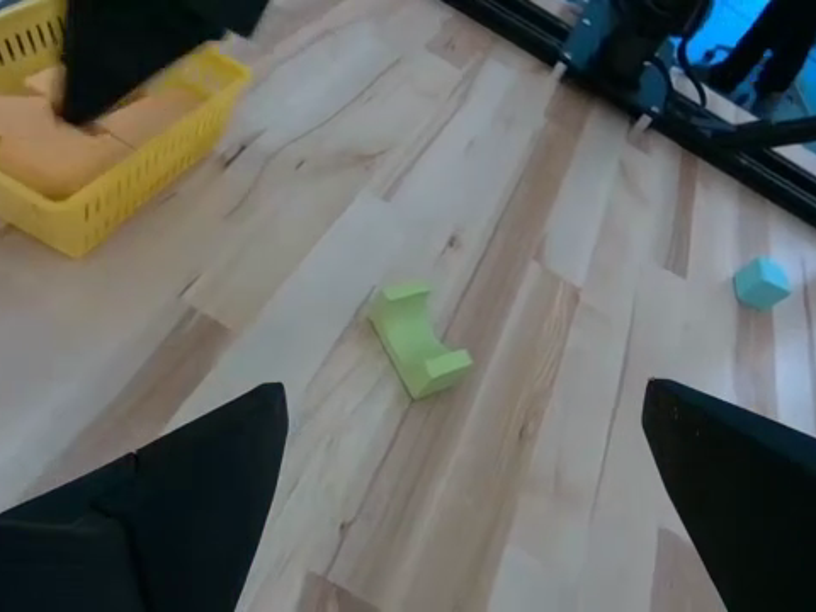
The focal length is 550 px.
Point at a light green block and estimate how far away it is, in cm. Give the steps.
Location: (430, 366)
Endpoints: (391, 288), (445, 386)
Size in pixels = √((445 − 391)² + (386 − 288)²) = 112 px
Real size ≈ 6.3 cm
Distance from the camera = focal length × real size / size in pixels = 550 × 6.3 / 112 = 30.9 cm
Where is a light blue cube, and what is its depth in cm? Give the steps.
Location: (762, 288)
Endpoints: (748, 265), (774, 305)
Size in pixels = √((774 − 748)² + (305 − 265)²) = 48 px
Real size ≈ 4.0 cm
Distance from the camera = focal length × real size / size in pixels = 550 × 4.0 / 48 = 45.8 cm
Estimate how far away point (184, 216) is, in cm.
32.6
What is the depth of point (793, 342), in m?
0.473
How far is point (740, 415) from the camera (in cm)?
8.6
